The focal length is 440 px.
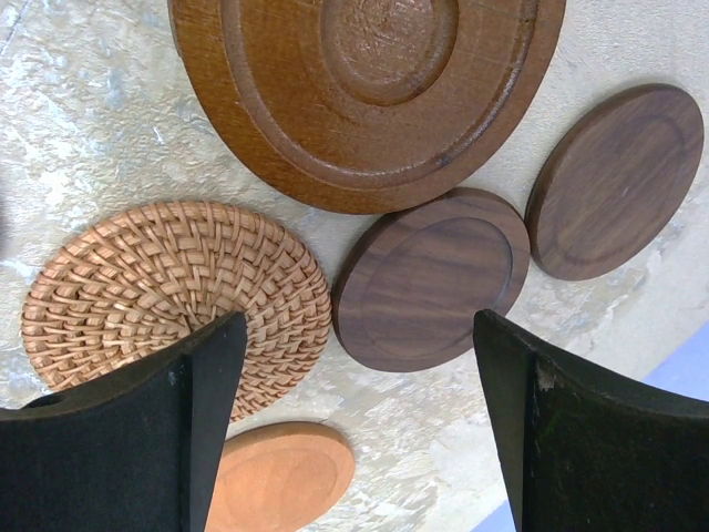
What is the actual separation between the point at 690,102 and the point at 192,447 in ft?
0.718

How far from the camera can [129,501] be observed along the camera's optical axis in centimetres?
7.6

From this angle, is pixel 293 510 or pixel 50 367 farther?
pixel 293 510

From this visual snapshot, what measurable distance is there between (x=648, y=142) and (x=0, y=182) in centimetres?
22.4

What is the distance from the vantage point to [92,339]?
13.6 centimetres

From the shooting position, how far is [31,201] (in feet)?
0.375

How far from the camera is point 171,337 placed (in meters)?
0.144

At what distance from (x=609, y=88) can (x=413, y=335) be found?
123 millimetres

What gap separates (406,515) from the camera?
0.980ft

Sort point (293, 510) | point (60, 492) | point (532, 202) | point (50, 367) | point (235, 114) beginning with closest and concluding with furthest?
point (60, 492) < point (235, 114) < point (50, 367) < point (532, 202) < point (293, 510)

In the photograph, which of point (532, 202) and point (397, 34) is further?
point (532, 202)

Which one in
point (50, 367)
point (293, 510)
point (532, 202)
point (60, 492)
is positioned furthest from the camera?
point (293, 510)

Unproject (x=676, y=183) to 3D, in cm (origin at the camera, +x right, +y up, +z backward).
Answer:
(14.6, 4.1, -19.9)

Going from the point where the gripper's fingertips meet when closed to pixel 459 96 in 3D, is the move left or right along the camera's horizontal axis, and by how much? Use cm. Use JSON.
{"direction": "right", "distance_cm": 3.1}

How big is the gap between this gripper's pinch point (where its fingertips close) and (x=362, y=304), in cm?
1.9

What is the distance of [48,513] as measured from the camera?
0.200 feet

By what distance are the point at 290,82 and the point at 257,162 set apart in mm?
23

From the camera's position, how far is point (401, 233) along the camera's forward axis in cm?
15.6

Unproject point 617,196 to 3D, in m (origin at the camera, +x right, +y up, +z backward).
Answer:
(0.113, 0.033, -0.190)

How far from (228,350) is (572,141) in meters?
0.145

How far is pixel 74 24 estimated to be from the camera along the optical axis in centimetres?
9.8

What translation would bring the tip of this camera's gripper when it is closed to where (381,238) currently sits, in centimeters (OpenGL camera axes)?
(0.8, 2.7, -0.5)

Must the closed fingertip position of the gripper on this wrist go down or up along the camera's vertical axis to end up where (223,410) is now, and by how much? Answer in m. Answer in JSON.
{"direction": "down", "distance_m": 0.024}

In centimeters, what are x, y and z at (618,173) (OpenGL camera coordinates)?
(10.9, 4.2, -18.3)

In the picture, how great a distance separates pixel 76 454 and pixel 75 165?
8.2 cm

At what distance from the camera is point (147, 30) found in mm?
104

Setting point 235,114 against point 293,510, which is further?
point 293,510
